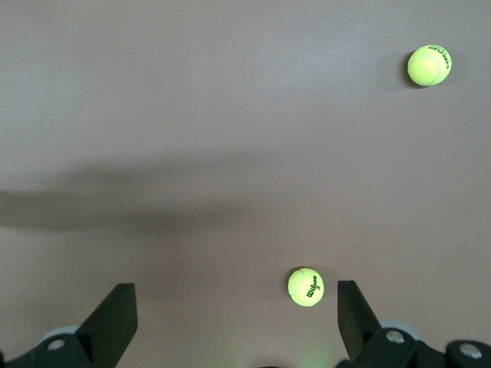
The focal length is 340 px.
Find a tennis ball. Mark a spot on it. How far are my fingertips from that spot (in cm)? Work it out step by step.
Where the fingertips would meet: at (237, 286), depth ≈ 16.4 cm
Tennis ball: at (430, 65), depth ≈ 55.0 cm
Forward = object depth − fingertip depth = 55.0 − 16.4 = 38.6 cm
Right of the fingertips ≈ 28.6 cm
Down from the fingertips ≈ -21.6 cm
Straight-line distance = √(forward² + right² + down²) = √(38.6² + 28.6² + (-21.6)²) = 52.7 cm
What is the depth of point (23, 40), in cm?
61.5
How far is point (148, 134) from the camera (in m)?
0.64
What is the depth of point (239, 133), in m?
0.64
